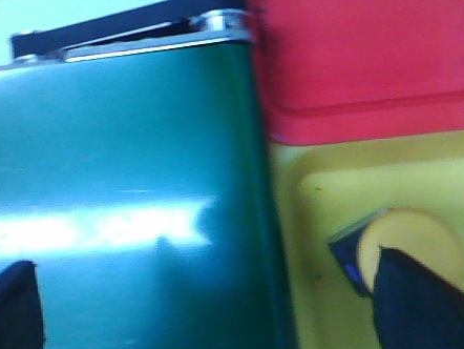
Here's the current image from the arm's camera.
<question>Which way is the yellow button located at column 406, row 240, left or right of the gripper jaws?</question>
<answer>Right, judging by the image.</answer>
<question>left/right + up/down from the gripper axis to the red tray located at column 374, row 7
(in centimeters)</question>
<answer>The sideways and vertical offset from the gripper's axis to the red tray located at column 374, row 7 is 9.1 cm to the right and 4.7 cm up.</answer>
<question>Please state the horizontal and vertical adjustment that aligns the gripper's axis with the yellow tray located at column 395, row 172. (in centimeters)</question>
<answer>Move 9.7 cm to the right and 3.1 cm down.</answer>
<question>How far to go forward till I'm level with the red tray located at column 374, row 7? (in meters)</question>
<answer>Roughly 0.190 m.</answer>
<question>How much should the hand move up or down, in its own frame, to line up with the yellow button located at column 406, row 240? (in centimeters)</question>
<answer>You'd move 2.6 cm down.</answer>
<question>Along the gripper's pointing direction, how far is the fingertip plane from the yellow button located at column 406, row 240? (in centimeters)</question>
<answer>Close to 6.9 cm.</answer>
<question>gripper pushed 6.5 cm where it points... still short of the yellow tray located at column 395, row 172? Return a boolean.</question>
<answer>true</answer>
